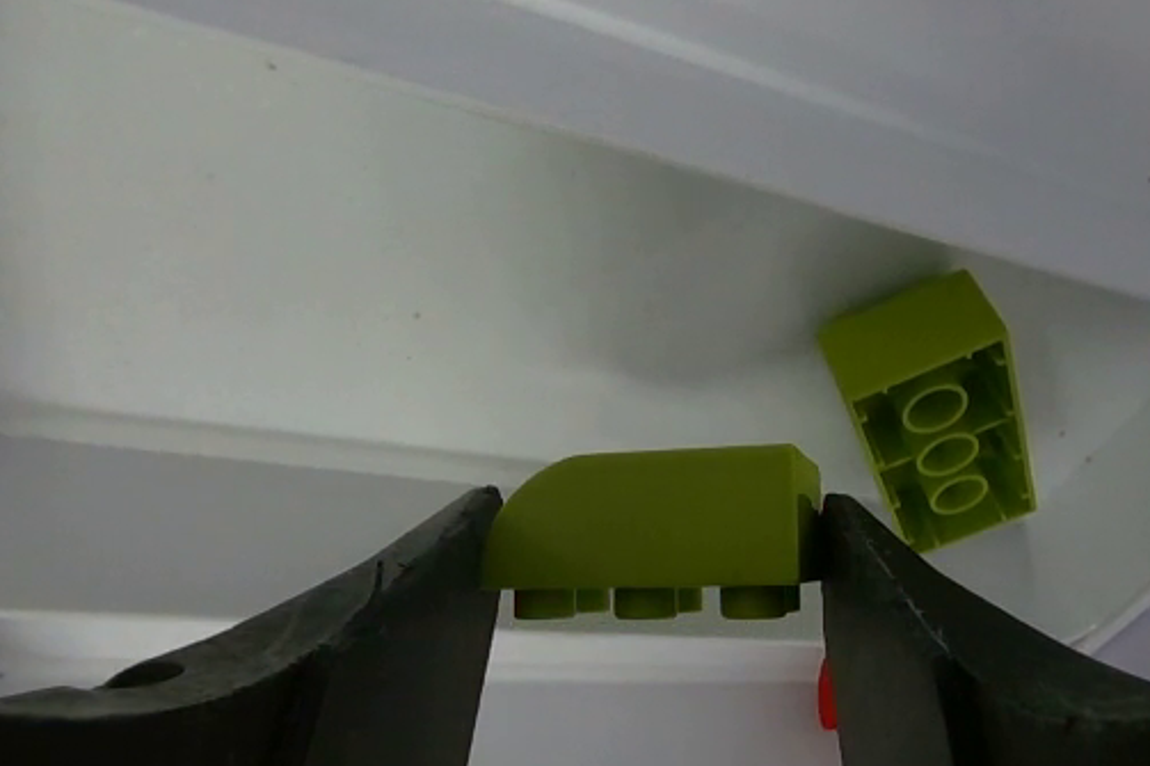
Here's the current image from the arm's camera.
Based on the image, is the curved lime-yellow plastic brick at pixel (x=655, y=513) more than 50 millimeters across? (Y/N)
N
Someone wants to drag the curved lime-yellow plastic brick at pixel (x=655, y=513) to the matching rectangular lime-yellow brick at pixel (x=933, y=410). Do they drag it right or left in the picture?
Right
